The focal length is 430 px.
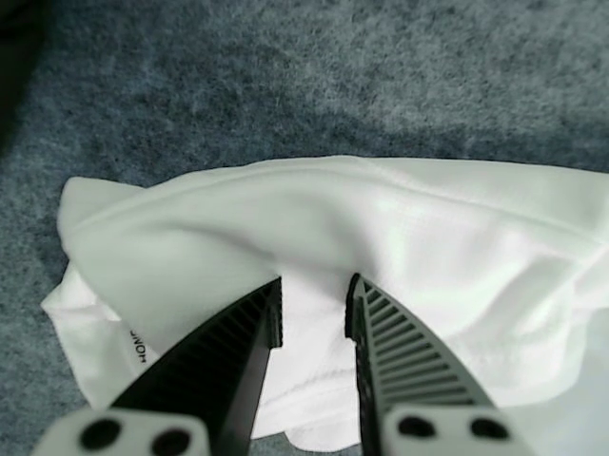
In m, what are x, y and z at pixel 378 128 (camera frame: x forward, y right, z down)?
(0.127, 0.024, -0.028)

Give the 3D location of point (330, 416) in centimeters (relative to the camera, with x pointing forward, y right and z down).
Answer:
(17.2, 1.3, 7.6)

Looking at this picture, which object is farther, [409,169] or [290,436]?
[290,436]

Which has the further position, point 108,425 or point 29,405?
point 29,405

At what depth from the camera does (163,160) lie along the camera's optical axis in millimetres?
131

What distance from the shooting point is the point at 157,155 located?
0.430 ft

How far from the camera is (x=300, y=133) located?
128 millimetres

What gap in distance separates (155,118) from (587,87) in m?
0.124

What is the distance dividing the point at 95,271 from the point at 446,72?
0.407 feet

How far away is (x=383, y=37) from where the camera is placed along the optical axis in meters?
0.118

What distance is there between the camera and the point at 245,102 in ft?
0.410

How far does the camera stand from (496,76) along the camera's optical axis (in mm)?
121

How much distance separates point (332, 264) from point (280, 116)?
0.053m

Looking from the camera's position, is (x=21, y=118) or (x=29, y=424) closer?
(x=21, y=118)

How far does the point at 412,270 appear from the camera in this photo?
14.7cm

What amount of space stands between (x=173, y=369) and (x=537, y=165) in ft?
0.398

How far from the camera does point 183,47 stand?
12.0cm

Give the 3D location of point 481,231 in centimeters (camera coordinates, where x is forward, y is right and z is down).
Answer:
(14.1, 6.0, 0.2)

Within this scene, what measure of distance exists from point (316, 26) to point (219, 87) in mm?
32

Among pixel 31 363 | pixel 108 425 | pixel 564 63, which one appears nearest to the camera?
pixel 108 425

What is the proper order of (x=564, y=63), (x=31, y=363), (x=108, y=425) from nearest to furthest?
1. (x=108, y=425)
2. (x=564, y=63)
3. (x=31, y=363)

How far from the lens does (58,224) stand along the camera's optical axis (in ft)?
0.454
